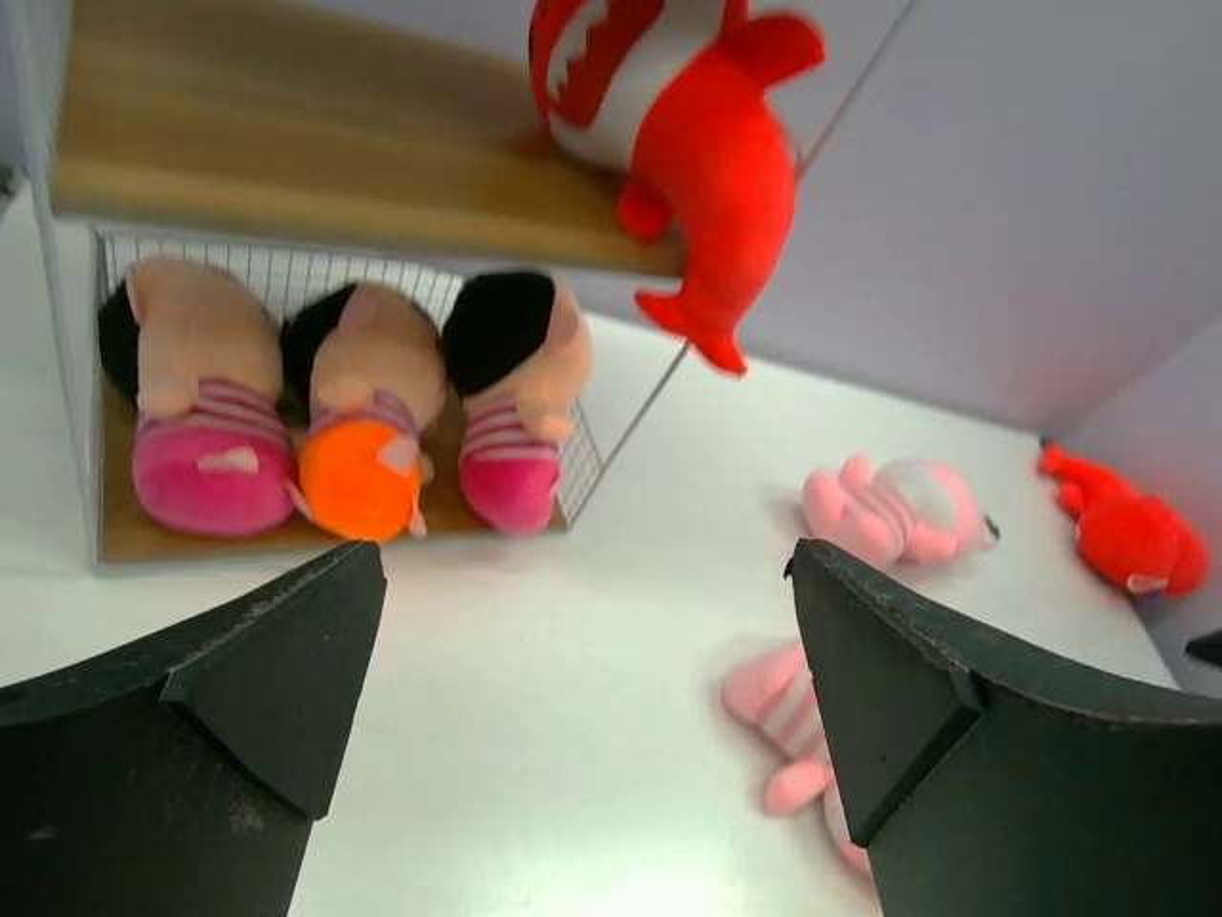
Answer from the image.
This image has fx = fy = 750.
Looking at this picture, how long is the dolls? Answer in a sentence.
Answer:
The estimate for the length of the dolls is 15.7 cm.
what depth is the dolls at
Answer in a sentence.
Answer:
Along the camera's viewing axis, the dolls are 41.9 cm out.
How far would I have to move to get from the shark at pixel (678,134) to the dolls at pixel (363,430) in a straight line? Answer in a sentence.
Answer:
The distance separating the shark and the dolls is roughly 23.0 cm.
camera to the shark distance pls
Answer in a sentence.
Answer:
The distance from the camera to the shark comes out to 32.7 cm.
